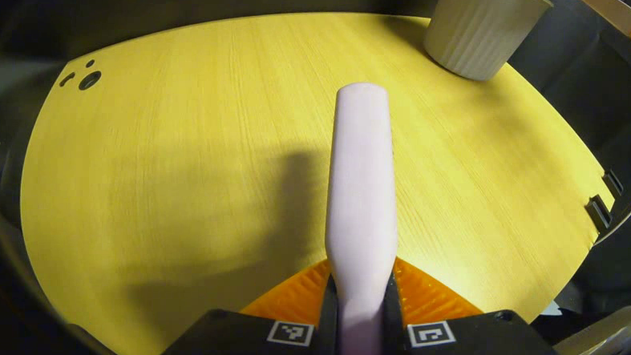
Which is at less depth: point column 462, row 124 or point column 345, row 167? point column 345, row 167
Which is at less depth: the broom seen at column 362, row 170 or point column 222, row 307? broom seen at column 362, row 170
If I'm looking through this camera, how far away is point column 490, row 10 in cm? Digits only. 21.1
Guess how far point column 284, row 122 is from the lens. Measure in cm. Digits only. 24.9
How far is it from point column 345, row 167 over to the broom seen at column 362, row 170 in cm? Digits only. 0.8
